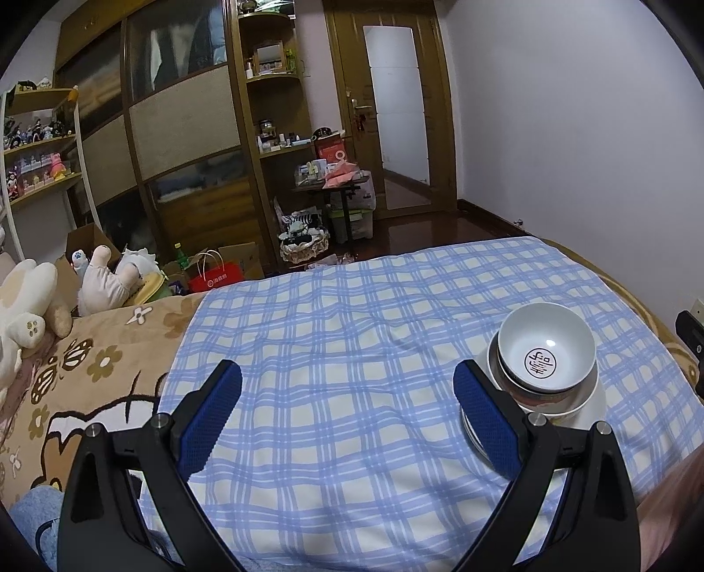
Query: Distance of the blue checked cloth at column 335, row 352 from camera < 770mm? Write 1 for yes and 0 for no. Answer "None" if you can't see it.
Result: 1
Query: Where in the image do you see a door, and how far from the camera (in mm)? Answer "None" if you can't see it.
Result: column 396, row 119, 1843mm
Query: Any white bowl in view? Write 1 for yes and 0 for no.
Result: 1
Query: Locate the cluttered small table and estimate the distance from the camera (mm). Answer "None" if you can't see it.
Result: column 335, row 181, 1219mm
